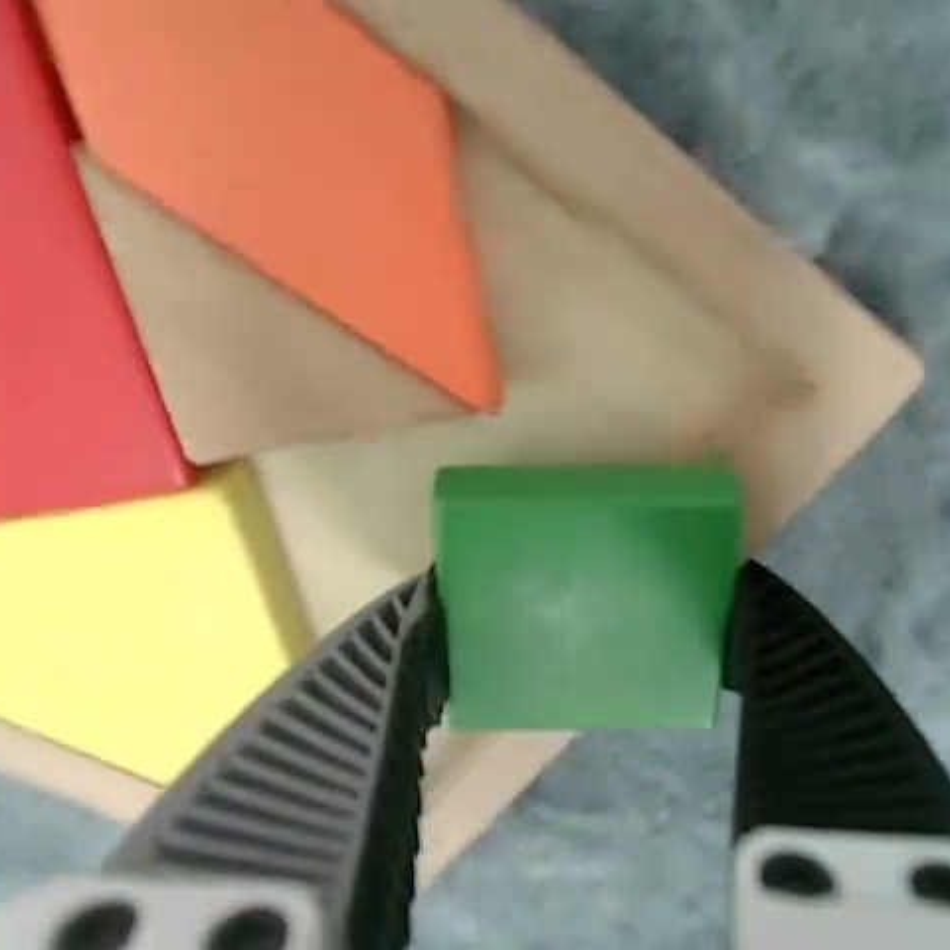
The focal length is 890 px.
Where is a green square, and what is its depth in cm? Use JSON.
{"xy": [582, 594], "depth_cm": 11.3}
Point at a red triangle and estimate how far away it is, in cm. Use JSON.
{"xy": [42, 297], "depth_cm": 10.2}
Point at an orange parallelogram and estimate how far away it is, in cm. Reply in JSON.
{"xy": [299, 181], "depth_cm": 9.7}
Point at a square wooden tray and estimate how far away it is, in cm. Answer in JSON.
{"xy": [814, 375], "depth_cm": 11.1}
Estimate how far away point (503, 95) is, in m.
0.094
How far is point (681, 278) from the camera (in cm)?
10.7
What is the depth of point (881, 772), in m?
0.087
